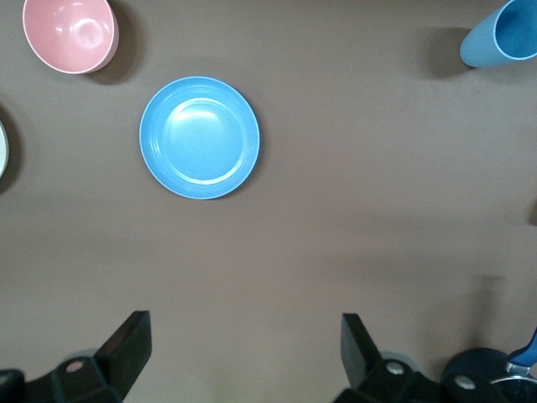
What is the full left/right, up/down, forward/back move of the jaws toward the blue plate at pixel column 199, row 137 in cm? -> The move is 10.6 cm to the left, 12.5 cm up and 40.3 cm forward.
